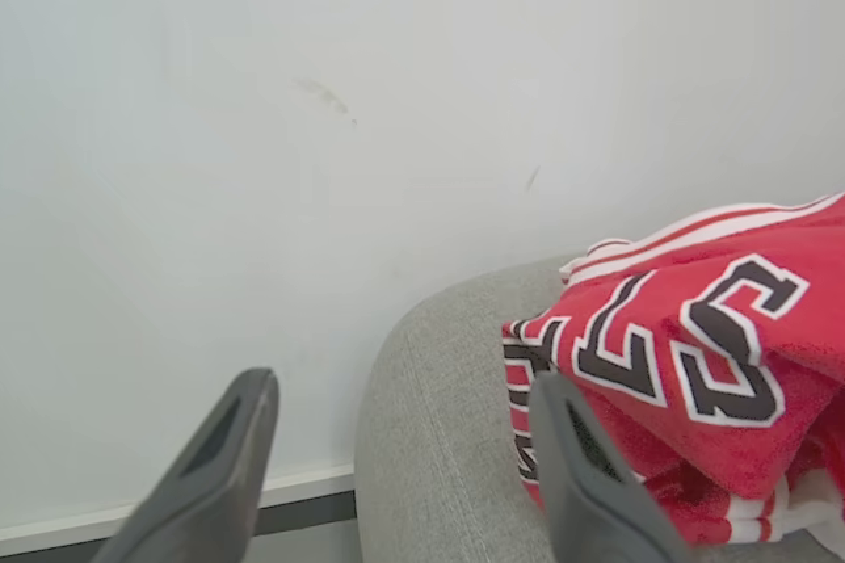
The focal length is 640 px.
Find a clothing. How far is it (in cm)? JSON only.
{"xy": [755, 333], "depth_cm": 14.8}
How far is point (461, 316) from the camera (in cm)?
37.7
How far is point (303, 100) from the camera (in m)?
0.459
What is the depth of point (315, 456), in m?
0.634
